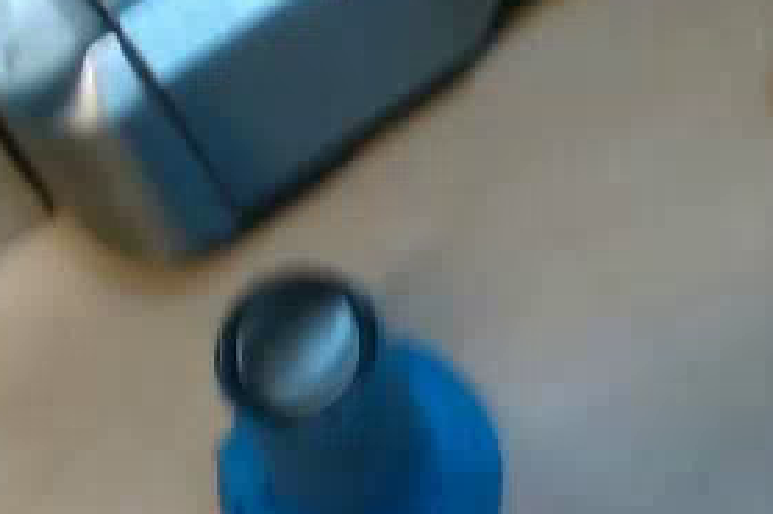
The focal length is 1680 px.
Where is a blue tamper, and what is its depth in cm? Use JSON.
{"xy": [360, 451], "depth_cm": 26.0}
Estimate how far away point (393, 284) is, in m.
0.33
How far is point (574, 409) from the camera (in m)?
0.32
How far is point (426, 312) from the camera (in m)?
0.32
